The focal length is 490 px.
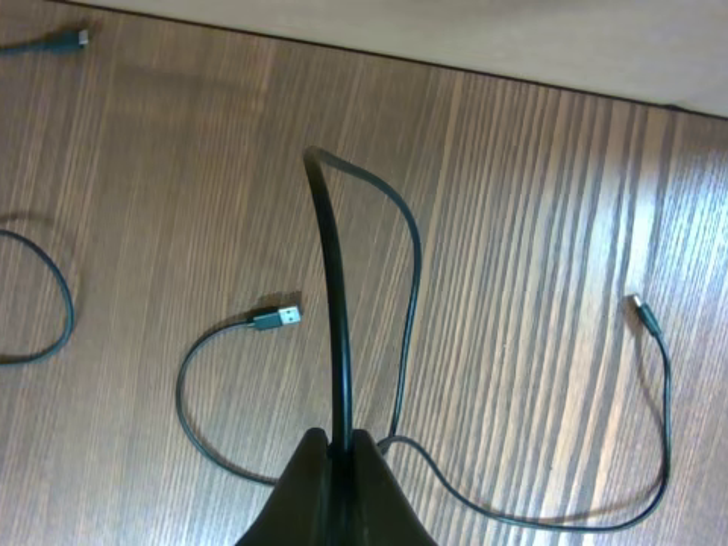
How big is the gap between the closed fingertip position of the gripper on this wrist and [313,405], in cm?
23.8

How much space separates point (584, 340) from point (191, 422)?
0.871 ft

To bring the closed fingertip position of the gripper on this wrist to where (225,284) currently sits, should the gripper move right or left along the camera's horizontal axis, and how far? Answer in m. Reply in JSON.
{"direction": "left", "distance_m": 0.086}

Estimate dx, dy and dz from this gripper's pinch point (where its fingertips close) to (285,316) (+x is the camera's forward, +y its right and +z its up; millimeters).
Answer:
(223, -46, 7)

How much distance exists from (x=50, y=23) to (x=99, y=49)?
36 millimetres

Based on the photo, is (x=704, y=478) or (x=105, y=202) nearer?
(x=105, y=202)

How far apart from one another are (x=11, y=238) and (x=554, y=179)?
359 mm

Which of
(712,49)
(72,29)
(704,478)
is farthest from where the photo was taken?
(704,478)

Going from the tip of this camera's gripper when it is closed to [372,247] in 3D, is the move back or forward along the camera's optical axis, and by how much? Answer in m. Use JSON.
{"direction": "forward", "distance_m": 0.227}

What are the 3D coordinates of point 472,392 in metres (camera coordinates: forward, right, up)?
(0.328, 0.071, -0.078)

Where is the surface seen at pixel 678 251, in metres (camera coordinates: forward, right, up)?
(0.328, 0.205, 0.014)

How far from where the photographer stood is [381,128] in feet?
1.045

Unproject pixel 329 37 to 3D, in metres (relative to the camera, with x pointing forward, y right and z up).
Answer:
(0.306, -0.021, 0.148)

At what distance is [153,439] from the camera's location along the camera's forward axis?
323mm

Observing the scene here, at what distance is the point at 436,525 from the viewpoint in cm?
33.1

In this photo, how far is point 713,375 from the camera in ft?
1.092

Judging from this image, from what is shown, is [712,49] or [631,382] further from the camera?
[631,382]

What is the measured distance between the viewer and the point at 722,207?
328mm

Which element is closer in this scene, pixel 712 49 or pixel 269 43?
pixel 712 49

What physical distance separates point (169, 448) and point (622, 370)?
1.002 feet

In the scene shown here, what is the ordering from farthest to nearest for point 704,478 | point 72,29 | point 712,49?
point 704,478
point 72,29
point 712,49

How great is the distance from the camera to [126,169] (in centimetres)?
31.4

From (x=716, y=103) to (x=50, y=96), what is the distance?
0.421 m

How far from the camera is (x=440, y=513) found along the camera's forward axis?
1.085ft

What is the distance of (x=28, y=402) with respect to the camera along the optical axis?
1.046 feet

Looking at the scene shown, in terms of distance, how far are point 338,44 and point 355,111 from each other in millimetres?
44

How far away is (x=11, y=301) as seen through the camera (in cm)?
31.6
